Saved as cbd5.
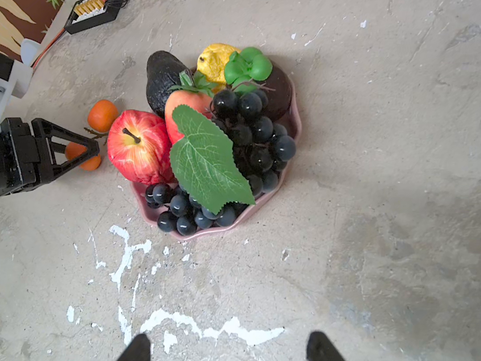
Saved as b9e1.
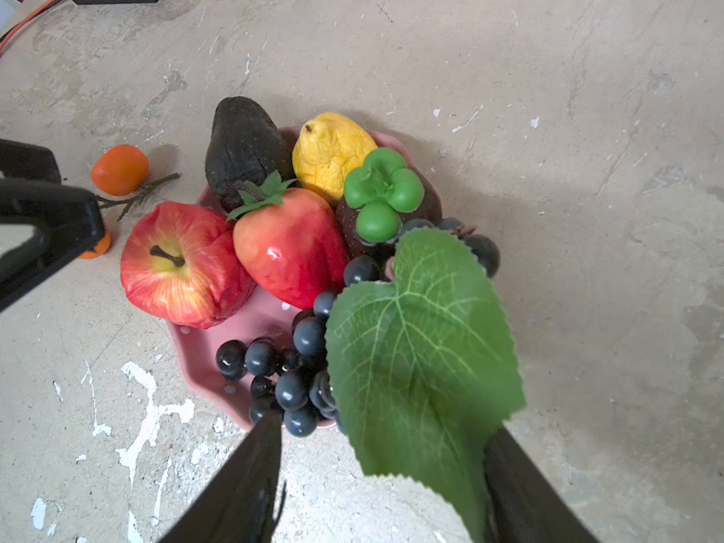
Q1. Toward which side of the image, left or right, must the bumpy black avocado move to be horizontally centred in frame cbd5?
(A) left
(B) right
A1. (B) right

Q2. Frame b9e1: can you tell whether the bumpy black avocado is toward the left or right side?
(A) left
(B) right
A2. (A) left

